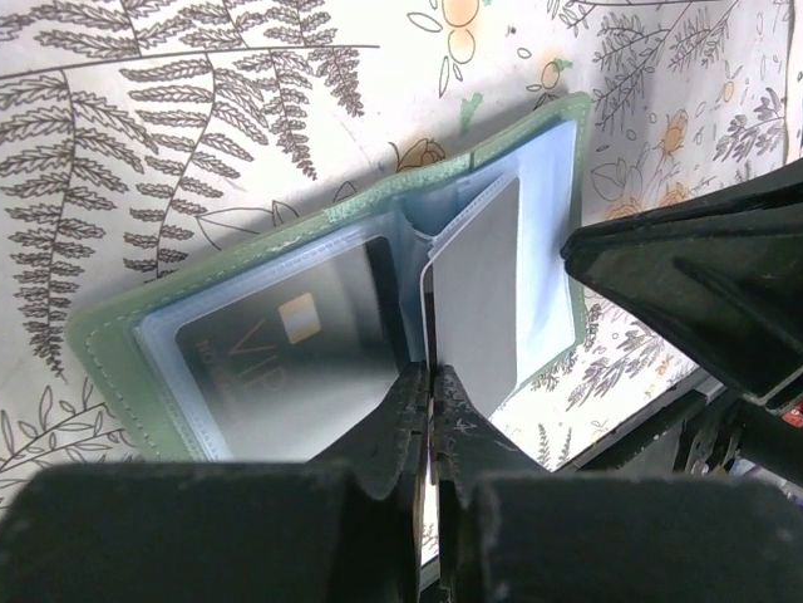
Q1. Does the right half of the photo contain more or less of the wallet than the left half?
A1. less

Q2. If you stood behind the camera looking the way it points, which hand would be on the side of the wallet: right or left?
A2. left

